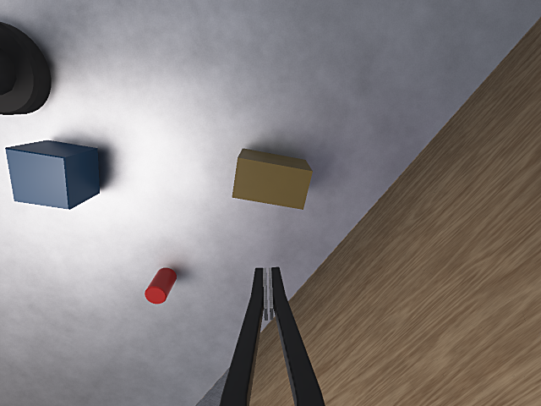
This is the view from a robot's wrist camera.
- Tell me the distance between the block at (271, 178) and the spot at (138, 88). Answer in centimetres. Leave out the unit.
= 17.9
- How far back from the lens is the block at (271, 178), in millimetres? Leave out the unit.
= 278
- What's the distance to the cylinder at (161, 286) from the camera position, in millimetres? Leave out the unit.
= 344
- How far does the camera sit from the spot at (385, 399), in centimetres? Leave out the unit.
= 55.9
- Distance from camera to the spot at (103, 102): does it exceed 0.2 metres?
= Yep
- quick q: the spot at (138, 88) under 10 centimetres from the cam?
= Nope
